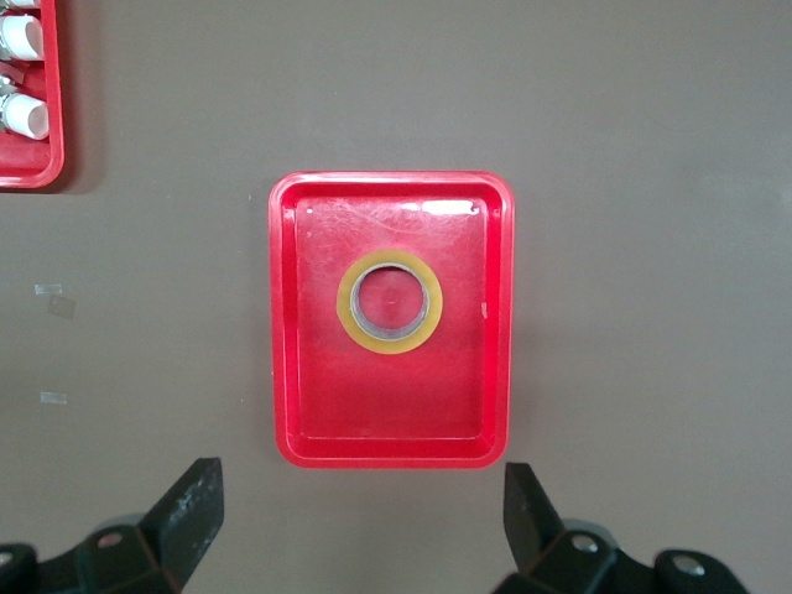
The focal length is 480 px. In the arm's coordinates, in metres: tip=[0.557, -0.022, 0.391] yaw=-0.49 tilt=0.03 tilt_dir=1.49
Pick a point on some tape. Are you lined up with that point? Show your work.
Tape: at (386, 340)
Spot straight below the gripper: (391, 321)
Error right in the picture ≈ -0.004 m
Error up in the picture ≈ -0.014 m
Picture right, in the arm's axes = (cos(yaw), sin(yaw)) = (cos(-0.49), sin(-0.49)) = (0.882, -0.471)
Picture up, in the arm's axes = (-sin(yaw), cos(yaw)) = (0.471, 0.882)
Move = error right · picture right + error up · picture up = -0.004 · (0.882, -0.471) + (-0.014) · (0.471, 0.882) = (-0.010, -0.010) m
Goal = tip + move = (0.557, -0.022) + (-0.010, -0.010) = (0.547, -0.032) m
Length of the move = √((-0.010)² + (-0.010)²) = 0.014 m
Lined up (within 0.02 m)? 0.014 < 0.02, so yes
